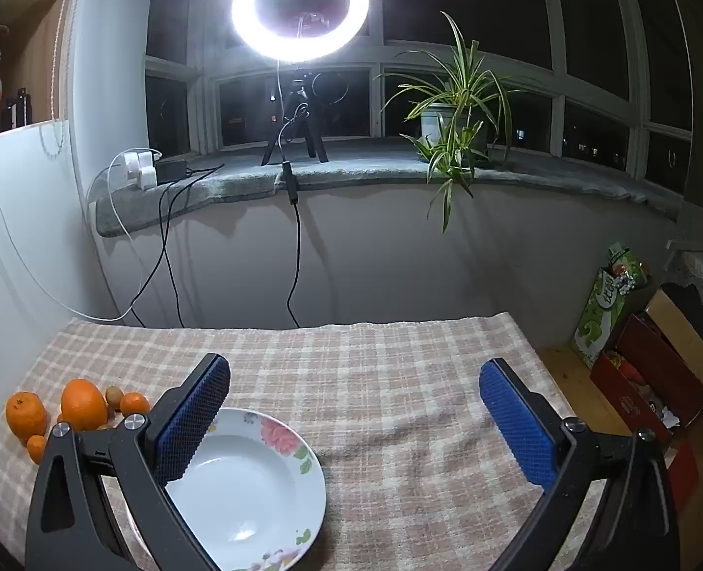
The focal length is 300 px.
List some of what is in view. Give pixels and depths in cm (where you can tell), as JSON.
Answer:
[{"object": "white flowered plate", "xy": [251, 497], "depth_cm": 20.4}, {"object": "potted plant", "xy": [454, 109]}, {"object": "ring light", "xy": [299, 10]}]

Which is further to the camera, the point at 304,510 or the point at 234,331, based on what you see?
the point at 234,331

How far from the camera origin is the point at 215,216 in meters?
0.486

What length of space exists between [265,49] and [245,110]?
74.4cm

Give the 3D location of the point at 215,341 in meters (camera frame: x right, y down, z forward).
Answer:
(-0.193, 0.080, 0.394)

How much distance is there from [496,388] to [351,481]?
0.194 metres

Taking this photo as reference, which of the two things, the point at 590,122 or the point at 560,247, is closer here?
the point at 560,247

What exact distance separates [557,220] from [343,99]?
3.105 feet

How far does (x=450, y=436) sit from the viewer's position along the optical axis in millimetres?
261

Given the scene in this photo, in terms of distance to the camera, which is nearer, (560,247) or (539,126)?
(560,247)

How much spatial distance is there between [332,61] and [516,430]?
49.29 inches

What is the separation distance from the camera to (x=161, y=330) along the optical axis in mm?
405

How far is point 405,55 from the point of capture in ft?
3.011

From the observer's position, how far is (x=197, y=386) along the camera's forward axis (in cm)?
8.4

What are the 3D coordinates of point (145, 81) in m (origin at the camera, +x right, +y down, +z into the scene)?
(-0.643, -0.624, 0.608)

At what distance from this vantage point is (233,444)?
0.243 metres

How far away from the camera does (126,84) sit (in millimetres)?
489

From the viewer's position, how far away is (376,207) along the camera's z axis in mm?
490
